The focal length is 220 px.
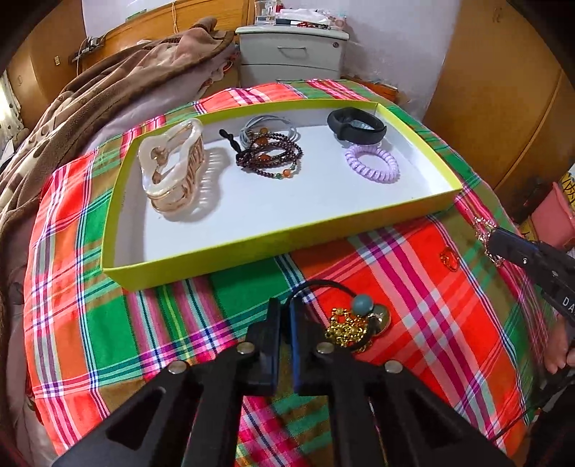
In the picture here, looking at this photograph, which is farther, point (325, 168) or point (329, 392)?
point (325, 168)

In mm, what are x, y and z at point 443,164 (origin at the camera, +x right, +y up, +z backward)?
(149, 77, -157)

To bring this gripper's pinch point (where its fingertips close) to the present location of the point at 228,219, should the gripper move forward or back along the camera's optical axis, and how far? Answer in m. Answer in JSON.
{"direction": "forward", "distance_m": 0.020}

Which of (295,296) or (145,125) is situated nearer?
(295,296)

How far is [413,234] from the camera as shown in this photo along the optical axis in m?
0.154

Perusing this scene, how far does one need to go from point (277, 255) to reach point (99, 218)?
17.2cm

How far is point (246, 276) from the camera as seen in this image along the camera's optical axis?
13.4 centimetres

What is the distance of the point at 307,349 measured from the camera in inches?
3.17

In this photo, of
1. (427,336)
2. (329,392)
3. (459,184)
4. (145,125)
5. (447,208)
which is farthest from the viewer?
(145,125)

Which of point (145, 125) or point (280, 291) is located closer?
point (280, 291)

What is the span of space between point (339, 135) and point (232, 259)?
153 millimetres

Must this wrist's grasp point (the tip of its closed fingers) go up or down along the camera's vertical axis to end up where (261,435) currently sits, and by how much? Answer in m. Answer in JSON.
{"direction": "down", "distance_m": 0.068}

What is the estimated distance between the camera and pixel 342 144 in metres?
0.202

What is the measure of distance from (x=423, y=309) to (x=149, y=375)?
0.599ft

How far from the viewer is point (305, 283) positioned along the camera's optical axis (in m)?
0.133

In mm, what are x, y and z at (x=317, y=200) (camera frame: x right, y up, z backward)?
(25, 35, -163)

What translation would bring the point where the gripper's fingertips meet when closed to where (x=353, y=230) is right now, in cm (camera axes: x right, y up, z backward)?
(4.6, 4.5, -0.9)

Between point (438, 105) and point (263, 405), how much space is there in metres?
1.421

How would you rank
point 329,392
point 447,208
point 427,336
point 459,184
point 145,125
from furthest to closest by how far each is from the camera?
point 145,125 > point 447,208 > point 459,184 > point 427,336 > point 329,392

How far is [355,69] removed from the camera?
76.3 centimetres

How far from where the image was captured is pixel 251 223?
150mm

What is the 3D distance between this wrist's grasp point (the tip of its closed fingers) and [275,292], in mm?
9

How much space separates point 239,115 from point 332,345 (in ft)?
0.690

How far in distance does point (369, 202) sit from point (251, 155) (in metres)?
0.104

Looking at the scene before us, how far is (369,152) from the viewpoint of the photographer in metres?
0.197

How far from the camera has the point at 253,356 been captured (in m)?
0.076

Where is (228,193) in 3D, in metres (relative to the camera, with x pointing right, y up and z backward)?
(-0.043, 0.041, -0.162)
